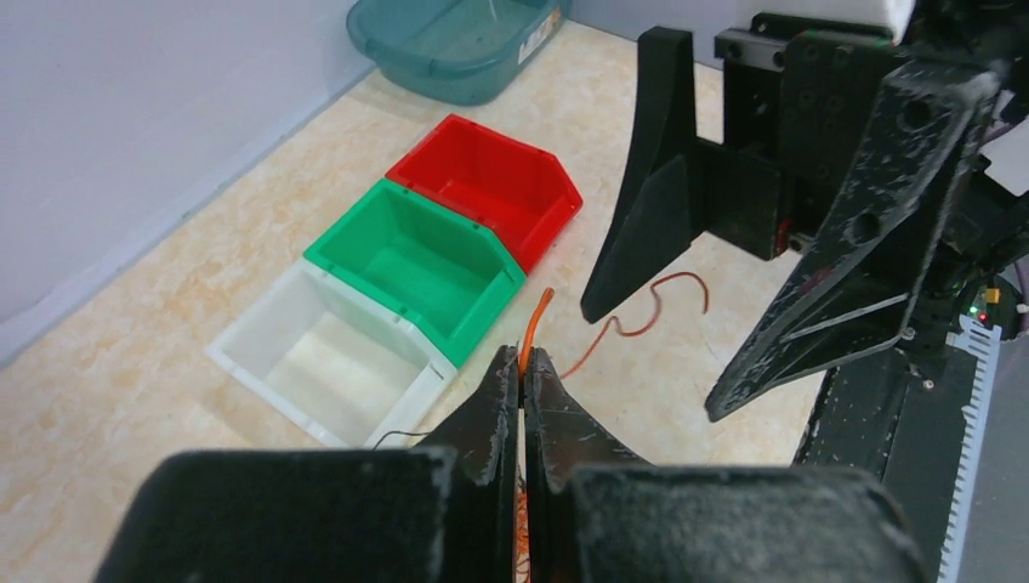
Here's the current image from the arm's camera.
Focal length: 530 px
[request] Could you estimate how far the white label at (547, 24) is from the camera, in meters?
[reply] 0.760 meters
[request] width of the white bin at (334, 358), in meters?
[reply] 0.119 meters
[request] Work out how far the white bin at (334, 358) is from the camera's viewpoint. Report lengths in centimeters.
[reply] 52.6 centimeters
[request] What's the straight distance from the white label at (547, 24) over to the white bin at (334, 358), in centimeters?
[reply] 56.0 centimeters
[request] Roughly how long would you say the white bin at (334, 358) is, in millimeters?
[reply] 182 millimeters
